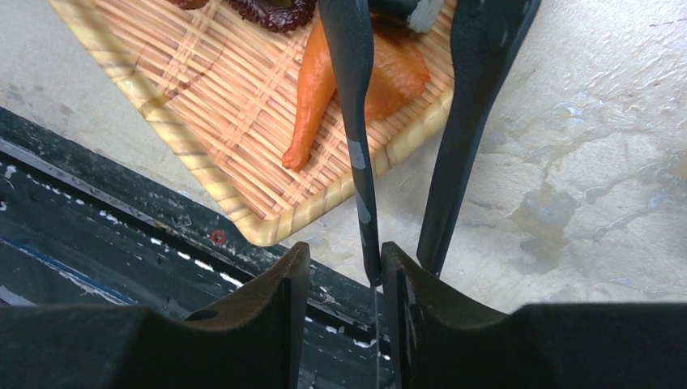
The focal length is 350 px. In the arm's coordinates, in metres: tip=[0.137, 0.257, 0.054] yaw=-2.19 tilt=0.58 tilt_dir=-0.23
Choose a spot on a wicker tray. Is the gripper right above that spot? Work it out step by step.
Wicker tray: pixel (203, 70)
Spot straight below the gripper: (366, 224)
Gap right in the picture ≈ -0.071 m
Gap up in the picture ≈ 0.079 m
Picture right, in the arm's axes = (cos(yaw), sin(yaw)) = (cos(-2.19), sin(-2.19)) = (-0.580, -0.814)
Picture up, in the arm's axes = (-sin(yaw), cos(yaw)) = (0.814, -0.580)
Move = gap right × picture right + gap up × picture up = -0.071 × (-0.580, -0.814) + 0.079 × (0.814, -0.580) = (0.105, 0.012) m
New position = tip + move = (0.137, 0.257) + (0.105, 0.012) = (0.242, 0.269) m
Length of the move = √(0.105² + 0.012²) = 0.106 m
Lined up (within 0.02 m)? 0.106 ≥ 0.02, so no
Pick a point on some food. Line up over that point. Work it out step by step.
Food: pixel (399, 79)
Spot straight below the gripper: (366, 224)
Gap right in the picture ≈ 0.019 m
Gap up in the picture ≈ 0.074 m
Picture right, in the arm's axes = (cos(yaw), sin(yaw)) = (cos(-2.19), sin(-2.19)) = (-0.580, -0.814)
Picture up, in the arm's axes = (-sin(yaw), cos(yaw)) = (0.814, -0.580)
Move = gap right × picture right + gap up × picture up = 0.019 × (-0.580, -0.814) + 0.074 × (0.814, -0.580) = (0.049, -0.058) m
New position = tip + move = (0.137, 0.257) + (0.049, -0.058) = (0.186, 0.199) m
Length of the move = √(0.049² + (-0.058)²) = 0.076 m
Lined up before the move (within 0.02 m)? 0.076 ≥ 0.02, so no
